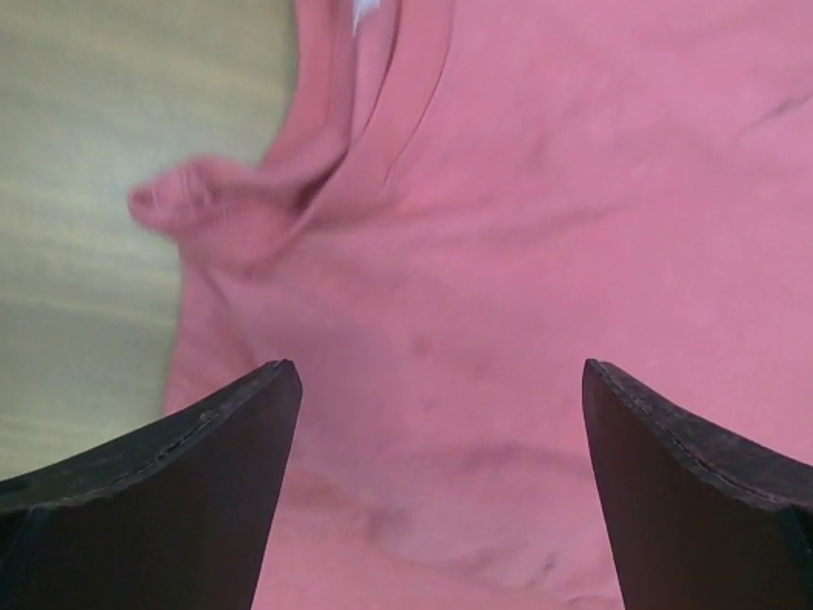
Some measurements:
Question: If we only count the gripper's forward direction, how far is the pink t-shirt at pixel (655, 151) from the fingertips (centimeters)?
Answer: 14.1 centimeters.

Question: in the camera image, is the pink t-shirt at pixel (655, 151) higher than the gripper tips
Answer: Yes.

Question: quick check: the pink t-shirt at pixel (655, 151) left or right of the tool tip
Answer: Right.

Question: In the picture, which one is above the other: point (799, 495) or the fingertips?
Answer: The fingertips.

